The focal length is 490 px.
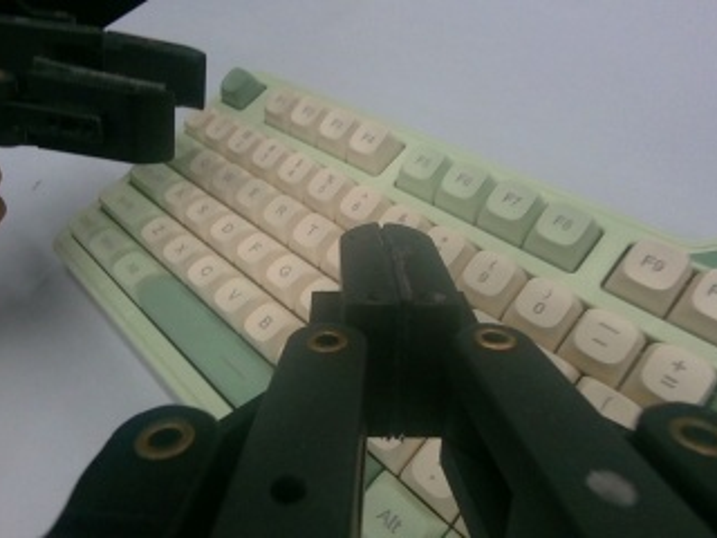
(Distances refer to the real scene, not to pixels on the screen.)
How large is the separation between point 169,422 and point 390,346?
39 millimetres

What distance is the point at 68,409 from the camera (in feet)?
0.660

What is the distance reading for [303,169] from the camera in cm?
20.4

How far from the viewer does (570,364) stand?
0.139 m

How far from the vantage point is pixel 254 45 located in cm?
34.4

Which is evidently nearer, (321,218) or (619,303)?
(619,303)

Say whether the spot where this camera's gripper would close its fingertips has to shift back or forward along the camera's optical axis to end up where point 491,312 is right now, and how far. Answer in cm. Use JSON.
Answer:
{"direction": "forward", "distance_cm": 4.0}

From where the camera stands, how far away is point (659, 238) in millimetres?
157

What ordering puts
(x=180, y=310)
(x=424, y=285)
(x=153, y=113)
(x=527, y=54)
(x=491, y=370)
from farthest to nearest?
(x=527, y=54), (x=180, y=310), (x=153, y=113), (x=424, y=285), (x=491, y=370)

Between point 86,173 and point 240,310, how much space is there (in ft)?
0.616

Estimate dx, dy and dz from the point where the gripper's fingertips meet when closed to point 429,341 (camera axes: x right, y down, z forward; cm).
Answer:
(0.6, 0.6, -2.8)

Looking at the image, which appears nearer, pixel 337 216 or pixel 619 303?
pixel 619 303

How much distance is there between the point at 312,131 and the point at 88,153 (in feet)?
0.309

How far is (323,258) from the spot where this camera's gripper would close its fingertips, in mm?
71

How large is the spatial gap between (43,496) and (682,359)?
220 mm

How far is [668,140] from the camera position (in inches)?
8.52

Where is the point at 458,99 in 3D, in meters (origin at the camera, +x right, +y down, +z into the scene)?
(0.053, -0.091, 0.263)

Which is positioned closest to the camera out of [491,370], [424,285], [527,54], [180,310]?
[491,370]

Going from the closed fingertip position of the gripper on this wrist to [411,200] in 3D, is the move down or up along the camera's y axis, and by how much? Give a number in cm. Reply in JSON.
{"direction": "up", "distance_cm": 3.3}

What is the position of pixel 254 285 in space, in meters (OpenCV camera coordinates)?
(-0.039, 0.006, 0.182)

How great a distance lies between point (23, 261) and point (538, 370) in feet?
0.931

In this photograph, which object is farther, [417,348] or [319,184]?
[319,184]

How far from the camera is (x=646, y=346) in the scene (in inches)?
5.47

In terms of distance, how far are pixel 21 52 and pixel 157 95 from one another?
0.080m

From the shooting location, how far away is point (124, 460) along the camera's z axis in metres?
0.053

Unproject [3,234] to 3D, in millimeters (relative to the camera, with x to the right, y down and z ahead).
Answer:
(-208, -20, 277)

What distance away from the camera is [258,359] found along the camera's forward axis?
6.47 inches
